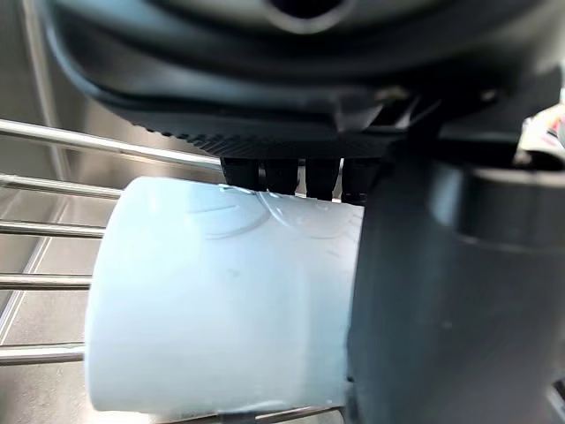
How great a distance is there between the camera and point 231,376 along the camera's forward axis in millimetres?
66

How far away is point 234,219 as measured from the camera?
0.249 ft

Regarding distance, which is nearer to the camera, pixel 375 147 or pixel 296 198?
pixel 375 147

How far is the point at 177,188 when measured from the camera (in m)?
0.084

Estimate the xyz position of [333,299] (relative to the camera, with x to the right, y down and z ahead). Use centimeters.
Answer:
(1.0, 2.0, 7.0)

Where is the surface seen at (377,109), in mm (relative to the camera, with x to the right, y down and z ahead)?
(15, -21, 48)

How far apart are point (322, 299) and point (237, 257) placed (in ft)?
0.083

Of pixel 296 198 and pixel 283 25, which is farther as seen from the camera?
pixel 296 198

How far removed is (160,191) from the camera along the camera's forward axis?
0.270 ft

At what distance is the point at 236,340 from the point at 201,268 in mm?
20

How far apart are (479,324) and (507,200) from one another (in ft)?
0.073

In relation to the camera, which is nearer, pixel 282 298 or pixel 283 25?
pixel 283 25

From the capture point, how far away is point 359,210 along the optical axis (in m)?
0.087

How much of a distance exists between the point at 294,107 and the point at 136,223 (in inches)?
2.15

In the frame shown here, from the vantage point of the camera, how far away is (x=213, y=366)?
65mm

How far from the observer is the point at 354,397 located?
0.232 ft

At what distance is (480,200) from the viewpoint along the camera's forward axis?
42 millimetres

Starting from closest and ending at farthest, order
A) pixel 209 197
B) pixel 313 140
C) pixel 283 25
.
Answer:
pixel 283 25 < pixel 313 140 < pixel 209 197

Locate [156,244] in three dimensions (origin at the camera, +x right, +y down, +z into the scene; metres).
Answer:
(-0.037, 0.005, 0.070)

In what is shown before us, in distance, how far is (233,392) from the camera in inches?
2.68

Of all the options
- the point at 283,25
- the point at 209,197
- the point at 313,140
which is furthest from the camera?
the point at 209,197

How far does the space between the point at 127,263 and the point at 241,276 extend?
0.029 meters

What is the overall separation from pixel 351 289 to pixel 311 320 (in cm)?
1.4
